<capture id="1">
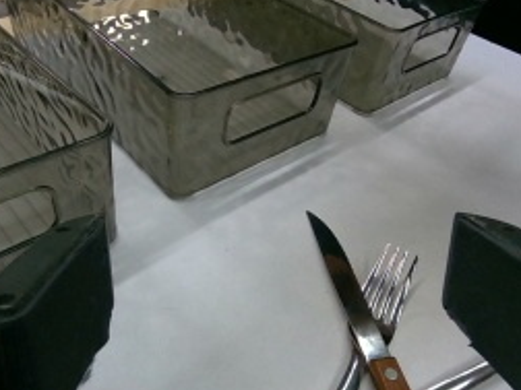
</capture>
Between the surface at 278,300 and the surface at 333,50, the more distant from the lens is the surface at 333,50.
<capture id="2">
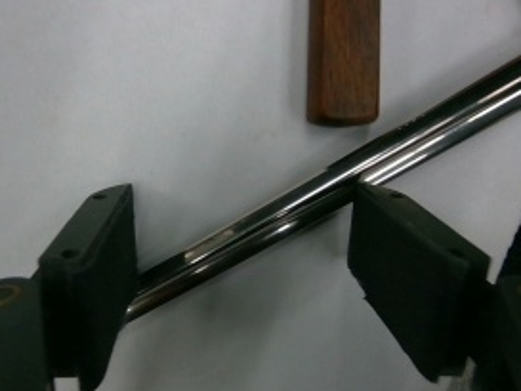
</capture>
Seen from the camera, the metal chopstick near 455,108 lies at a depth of 109 millimetres.
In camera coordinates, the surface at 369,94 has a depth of 99 millimetres.
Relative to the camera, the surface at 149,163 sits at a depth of 101 millimetres.
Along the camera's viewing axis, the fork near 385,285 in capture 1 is 257 millimetres out.
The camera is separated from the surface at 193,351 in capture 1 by 210 millimetres.
